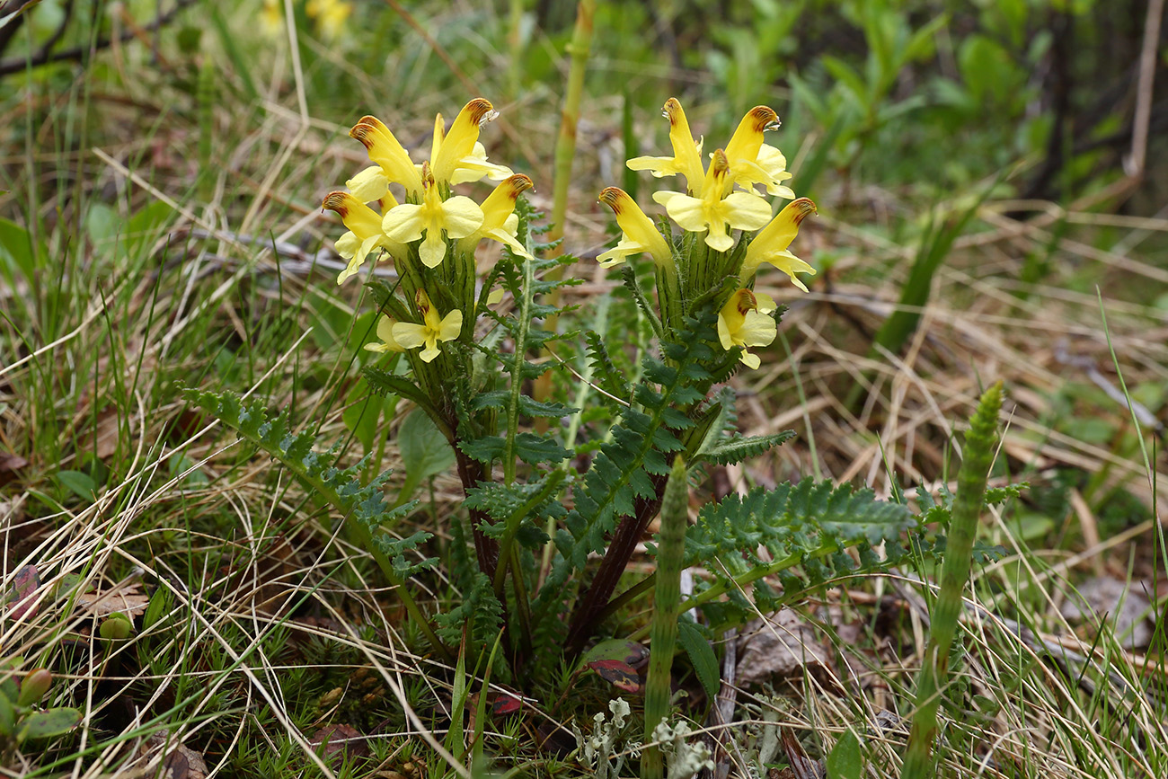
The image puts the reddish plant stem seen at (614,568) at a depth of 26.0 cm.
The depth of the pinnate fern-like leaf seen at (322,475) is 24.0 cm.
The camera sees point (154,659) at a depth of 24.7 cm.
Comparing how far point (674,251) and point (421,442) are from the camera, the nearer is point (674,251).
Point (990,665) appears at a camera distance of 27.6 cm.
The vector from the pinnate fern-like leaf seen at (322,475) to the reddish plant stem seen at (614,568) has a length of 7.3 cm.
